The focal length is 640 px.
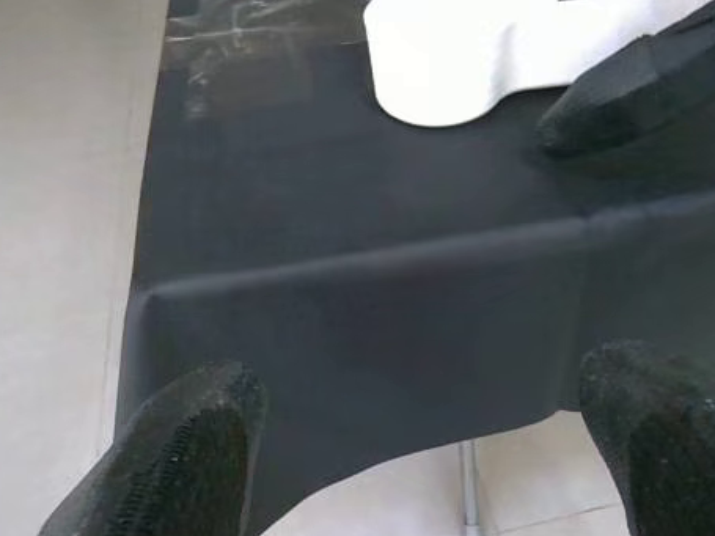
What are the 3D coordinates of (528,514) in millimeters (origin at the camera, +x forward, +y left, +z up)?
(827, -228, -330)

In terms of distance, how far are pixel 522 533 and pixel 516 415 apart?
0.57 m

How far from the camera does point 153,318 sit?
262 mm

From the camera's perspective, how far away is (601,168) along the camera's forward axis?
27.7 cm

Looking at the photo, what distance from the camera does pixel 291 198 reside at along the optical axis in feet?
0.94

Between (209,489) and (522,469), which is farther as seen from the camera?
(522,469)

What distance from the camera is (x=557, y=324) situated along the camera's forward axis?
11.47 inches

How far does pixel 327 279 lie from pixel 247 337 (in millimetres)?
44

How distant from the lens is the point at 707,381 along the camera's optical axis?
0.07m

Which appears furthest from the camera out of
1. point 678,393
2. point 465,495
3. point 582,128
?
point 465,495

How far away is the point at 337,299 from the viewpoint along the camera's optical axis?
0.27m

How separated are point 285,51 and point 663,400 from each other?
1.110 ft

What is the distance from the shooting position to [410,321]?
280mm

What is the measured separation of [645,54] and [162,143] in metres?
0.22

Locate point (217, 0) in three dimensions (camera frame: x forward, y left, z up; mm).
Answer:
(426, 90, 173)

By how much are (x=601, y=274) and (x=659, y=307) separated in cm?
4.1

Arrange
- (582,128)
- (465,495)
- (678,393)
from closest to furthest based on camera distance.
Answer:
(678,393), (582,128), (465,495)

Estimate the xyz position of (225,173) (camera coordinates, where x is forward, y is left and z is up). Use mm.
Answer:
(304, 61, 44)

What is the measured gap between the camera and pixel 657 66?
0.21m

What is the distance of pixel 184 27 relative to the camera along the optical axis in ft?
1.33

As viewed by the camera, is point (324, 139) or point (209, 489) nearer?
point (209, 489)

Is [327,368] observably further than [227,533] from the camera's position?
Yes
